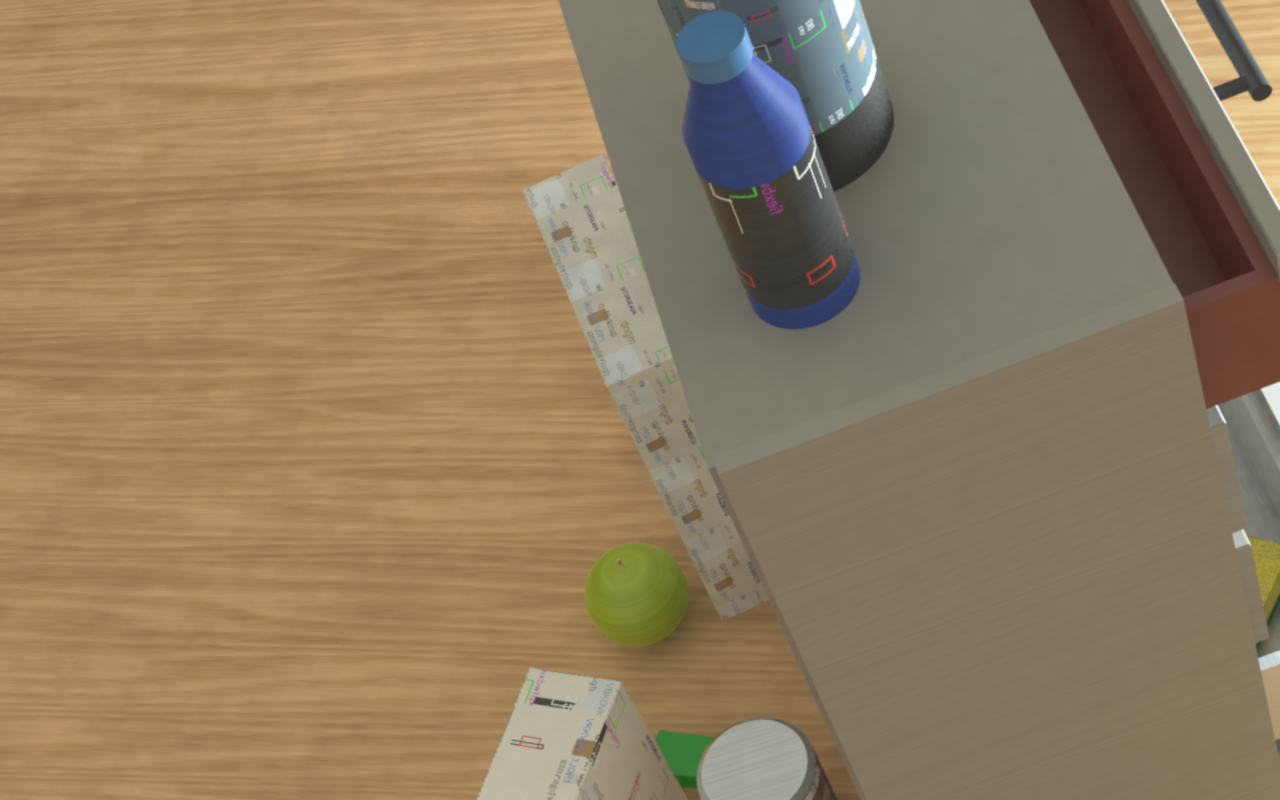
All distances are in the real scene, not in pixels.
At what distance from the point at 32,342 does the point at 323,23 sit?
385 millimetres

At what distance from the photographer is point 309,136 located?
2206mm

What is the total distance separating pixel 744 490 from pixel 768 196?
13.7cm

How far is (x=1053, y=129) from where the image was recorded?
123.8cm

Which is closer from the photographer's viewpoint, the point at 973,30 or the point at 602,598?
the point at 973,30

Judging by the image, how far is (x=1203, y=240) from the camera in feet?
4.273

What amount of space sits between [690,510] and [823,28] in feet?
1.835

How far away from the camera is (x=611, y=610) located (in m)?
1.747

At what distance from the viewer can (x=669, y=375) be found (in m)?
1.592

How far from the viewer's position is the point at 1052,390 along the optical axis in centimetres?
117.9

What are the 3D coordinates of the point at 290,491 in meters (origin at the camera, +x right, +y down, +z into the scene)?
(-0.263, 0.069, 1.969)

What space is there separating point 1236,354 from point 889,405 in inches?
6.95

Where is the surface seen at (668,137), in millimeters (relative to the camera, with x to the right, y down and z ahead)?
(14, -131, 1310)

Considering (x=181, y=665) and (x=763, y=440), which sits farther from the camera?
(x=181, y=665)

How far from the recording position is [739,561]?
5.712 ft

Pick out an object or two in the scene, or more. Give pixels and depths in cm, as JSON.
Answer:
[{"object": "bottle", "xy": [764, 178], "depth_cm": 113.0}]

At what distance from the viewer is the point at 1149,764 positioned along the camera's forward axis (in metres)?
1.433

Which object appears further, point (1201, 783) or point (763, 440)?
point (1201, 783)
